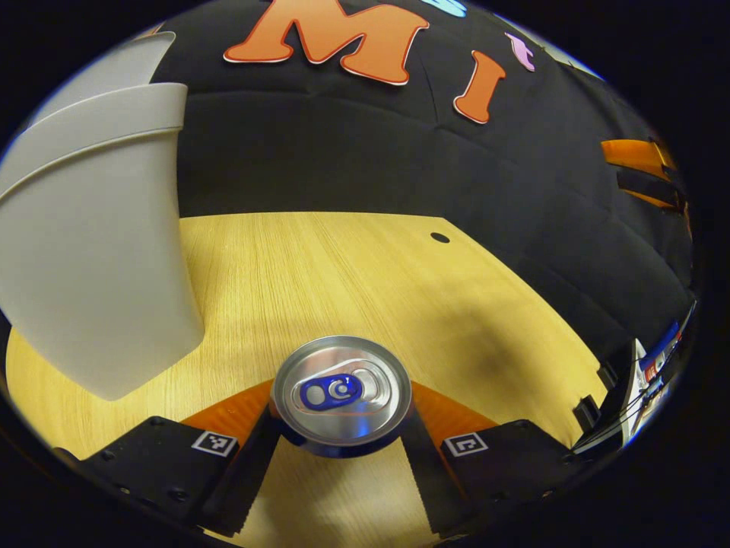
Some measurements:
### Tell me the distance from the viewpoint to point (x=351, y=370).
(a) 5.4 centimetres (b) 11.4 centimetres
b

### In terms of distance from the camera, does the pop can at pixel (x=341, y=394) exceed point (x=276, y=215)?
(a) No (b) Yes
a

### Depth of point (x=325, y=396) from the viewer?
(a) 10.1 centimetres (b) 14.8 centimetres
a

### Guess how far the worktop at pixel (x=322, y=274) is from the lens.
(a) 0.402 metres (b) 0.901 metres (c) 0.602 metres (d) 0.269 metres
a

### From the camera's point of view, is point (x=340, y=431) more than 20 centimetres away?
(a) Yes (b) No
b

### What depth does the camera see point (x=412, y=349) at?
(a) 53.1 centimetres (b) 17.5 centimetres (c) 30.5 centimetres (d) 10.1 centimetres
c

